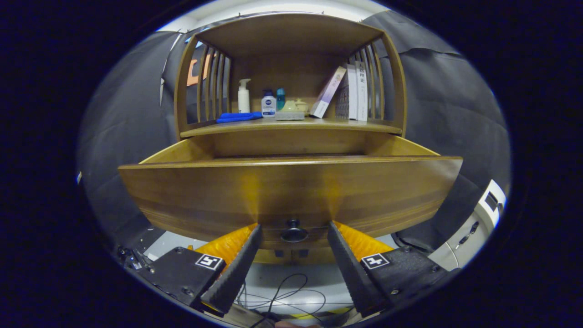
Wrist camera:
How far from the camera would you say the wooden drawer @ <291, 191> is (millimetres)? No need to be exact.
126 mm
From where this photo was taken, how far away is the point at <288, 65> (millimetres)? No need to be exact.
492 mm
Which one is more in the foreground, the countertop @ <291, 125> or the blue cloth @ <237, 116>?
the countertop
